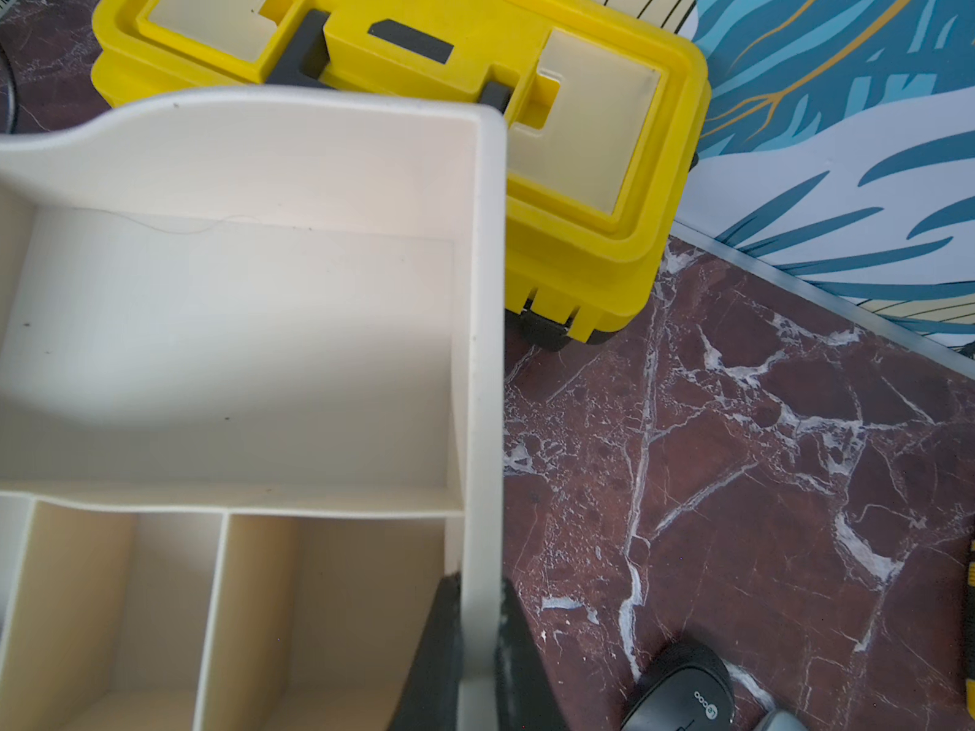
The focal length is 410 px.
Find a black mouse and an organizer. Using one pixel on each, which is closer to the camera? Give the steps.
Black mouse: pixel (681, 701), depth ≈ 31.3 cm
Organizer: pixel (198, 323), depth ≈ 14.5 cm
Depths: 14.5 < 31.3
Closer: organizer
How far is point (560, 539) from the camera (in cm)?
35.9
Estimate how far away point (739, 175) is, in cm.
37.4
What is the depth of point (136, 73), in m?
0.24
